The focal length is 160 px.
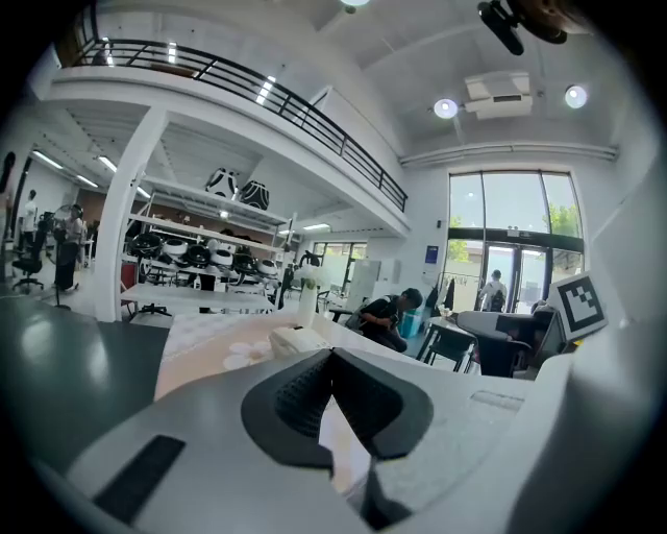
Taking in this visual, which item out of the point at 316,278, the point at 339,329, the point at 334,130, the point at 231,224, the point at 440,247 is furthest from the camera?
the point at 231,224

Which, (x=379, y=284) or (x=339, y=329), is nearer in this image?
(x=339, y=329)

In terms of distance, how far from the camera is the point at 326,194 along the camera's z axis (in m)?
3.112

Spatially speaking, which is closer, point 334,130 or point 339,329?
point 339,329

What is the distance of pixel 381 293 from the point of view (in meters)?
3.952

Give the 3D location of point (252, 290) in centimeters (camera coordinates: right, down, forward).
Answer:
(-132.0, 36.2, 244.4)

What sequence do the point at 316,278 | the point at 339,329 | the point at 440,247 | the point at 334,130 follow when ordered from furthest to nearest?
the point at 440,247, the point at 334,130, the point at 339,329, the point at 316,278

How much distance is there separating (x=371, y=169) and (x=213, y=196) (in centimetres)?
321.5

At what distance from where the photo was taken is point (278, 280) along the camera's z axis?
2.033 meters

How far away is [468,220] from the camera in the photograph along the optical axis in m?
3.149

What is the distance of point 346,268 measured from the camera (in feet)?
18.524

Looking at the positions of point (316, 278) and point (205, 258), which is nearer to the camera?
point (316, 278)

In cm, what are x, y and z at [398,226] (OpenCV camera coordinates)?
(167.2, -105.8, 373.2)

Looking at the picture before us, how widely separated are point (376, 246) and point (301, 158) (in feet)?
11.247

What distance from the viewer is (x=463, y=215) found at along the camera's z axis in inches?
128.10

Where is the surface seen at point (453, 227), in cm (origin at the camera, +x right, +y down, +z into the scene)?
(311.8, -105.0, 339.4)

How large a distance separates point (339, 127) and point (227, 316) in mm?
3433

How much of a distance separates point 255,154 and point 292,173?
0.703m

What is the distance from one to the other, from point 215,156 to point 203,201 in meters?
1.290

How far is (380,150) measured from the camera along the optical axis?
3528 millimetres

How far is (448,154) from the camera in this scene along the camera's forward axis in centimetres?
306.1

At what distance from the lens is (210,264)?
1506 mm

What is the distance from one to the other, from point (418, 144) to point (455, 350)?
18.466 feet
